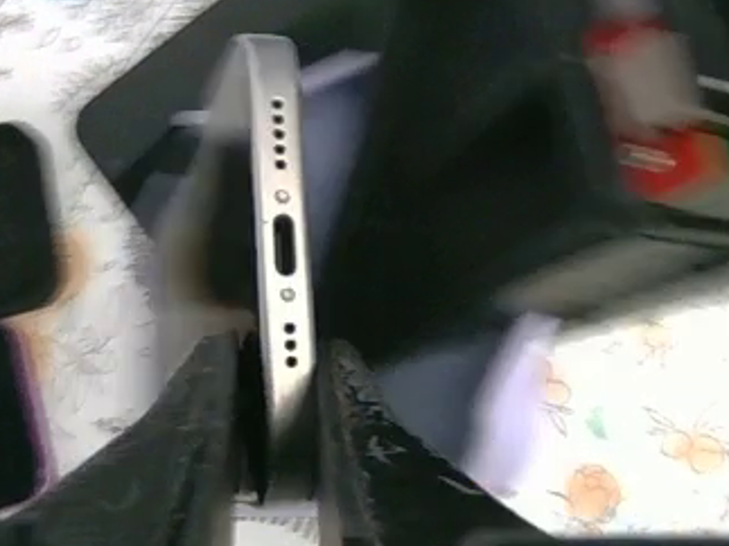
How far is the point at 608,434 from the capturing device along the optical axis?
334mm

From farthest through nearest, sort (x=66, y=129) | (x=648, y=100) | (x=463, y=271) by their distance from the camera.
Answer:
1. (x=66, y=129)
2. (x=463, y=271)
3. (x=648, y=100)

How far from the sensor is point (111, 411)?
355 mm

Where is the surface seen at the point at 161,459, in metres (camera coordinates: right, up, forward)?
(-0.020, -0.018, 0.096)

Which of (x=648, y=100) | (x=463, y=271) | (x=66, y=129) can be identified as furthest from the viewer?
(x=66, y=129)

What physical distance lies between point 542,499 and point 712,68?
0.832 ft

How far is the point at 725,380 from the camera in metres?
0.333

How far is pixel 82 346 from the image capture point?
361 millimetres

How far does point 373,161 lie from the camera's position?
14.4 cm

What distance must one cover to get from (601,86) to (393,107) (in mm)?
40

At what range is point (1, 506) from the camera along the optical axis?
0.347 metres

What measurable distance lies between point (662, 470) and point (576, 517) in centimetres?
3.2

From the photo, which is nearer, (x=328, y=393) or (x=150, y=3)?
(x=328, y=393)

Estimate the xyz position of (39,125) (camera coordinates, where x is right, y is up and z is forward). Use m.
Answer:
(-0.131, 0.059, 0.380)

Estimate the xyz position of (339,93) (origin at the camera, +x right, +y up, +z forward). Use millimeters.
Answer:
(-4, 28, 152)

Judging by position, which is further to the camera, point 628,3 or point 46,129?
point 46,129

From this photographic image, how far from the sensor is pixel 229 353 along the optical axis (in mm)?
134

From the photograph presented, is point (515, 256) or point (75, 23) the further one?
point (75, 23)

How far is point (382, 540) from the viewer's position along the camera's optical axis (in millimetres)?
75

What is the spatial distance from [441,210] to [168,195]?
0.799 ft

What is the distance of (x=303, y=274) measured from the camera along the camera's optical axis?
138 millimetres

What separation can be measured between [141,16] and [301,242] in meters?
0.277
